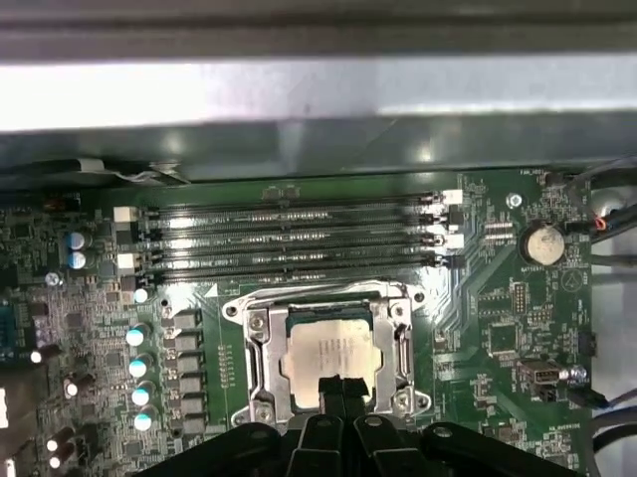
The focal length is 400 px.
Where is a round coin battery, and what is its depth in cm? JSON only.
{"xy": [542, 242], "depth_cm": 20.2}
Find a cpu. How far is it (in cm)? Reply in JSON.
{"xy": [335, 357], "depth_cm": 19.5}
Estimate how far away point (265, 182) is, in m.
0.19
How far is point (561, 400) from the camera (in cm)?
21.6
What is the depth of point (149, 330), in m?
0.19
